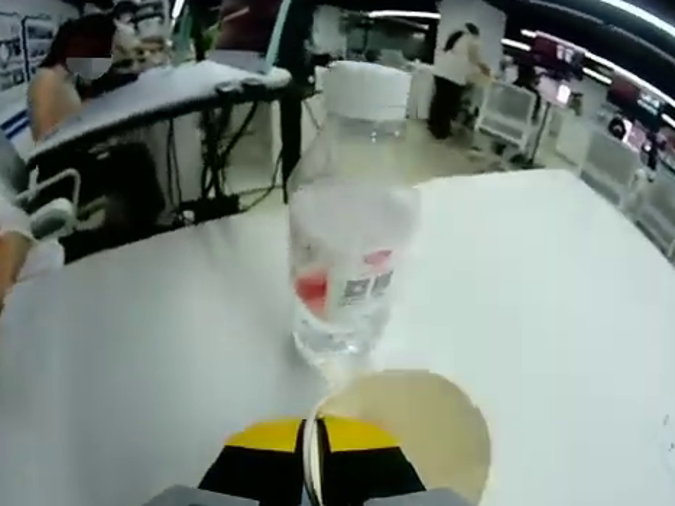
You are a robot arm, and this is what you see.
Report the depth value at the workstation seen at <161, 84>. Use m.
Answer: 0.295
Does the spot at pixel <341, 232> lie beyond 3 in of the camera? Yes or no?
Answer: yes
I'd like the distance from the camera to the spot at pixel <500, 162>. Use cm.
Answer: 273.5
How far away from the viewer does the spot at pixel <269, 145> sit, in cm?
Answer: 175.9
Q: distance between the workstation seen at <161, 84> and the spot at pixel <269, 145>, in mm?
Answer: 1541
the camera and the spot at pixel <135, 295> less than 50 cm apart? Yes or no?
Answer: yes
